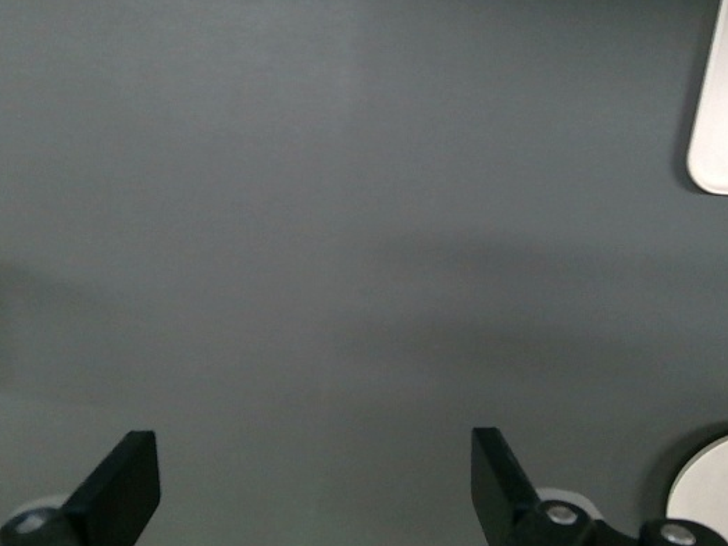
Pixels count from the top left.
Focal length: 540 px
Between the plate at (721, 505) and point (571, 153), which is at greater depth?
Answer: The plate at (721, 505)
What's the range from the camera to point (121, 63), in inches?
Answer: Roughly 19.4 inches
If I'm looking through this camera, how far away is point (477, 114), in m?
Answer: Roughly 0.494 metres
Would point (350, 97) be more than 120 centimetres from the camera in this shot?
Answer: No
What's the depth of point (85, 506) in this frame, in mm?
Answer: Roughly 114 millimetres
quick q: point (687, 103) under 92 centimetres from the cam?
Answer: Yes
